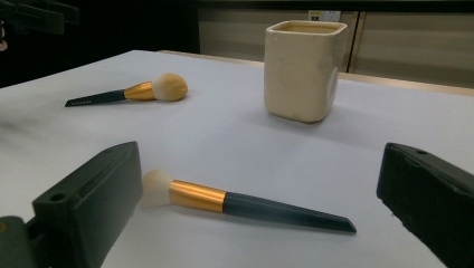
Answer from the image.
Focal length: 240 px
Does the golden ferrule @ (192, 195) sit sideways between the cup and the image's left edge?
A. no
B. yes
B
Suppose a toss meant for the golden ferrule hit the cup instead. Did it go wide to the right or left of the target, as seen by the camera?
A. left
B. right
B
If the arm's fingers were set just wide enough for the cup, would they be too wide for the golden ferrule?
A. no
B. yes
B
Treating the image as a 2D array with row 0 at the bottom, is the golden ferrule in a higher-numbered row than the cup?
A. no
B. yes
A
